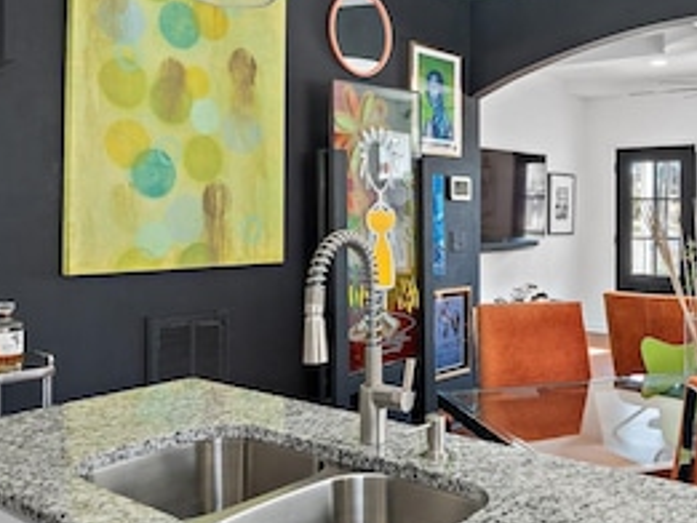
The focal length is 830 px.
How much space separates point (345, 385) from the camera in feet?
12.3

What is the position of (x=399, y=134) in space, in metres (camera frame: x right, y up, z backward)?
(0.26, 0.63, -4.08)

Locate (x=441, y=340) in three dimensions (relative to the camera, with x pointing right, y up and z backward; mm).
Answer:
(502, -409, -4312)

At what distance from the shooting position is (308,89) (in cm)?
383

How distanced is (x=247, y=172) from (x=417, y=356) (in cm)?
136

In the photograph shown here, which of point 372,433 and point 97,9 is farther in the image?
point 97,9

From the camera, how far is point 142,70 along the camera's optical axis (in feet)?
10.3

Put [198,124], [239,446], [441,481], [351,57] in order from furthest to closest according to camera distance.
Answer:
1. [351,57]
2. [198,124]
3. [239,446]
4. [441,481]

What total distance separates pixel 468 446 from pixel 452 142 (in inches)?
126

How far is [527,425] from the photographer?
8.41 ft

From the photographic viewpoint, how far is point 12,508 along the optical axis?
1.44 meters

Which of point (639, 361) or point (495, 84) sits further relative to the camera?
point (495, 84)

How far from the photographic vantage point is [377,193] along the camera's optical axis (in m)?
3.95

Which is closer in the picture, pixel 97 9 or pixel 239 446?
pixel 239 446

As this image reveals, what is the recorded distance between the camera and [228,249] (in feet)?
11.3

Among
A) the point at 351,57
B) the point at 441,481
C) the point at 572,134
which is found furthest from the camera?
the point at 572,134

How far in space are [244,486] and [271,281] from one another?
198cm

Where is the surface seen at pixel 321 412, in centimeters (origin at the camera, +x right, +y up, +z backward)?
(-5, -33, -184)

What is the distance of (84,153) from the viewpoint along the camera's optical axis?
300cm

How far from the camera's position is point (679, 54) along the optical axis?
5.96 metres

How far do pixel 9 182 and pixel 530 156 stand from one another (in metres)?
5.42

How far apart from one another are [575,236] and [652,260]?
832mm

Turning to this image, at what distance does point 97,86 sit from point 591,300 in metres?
6.49
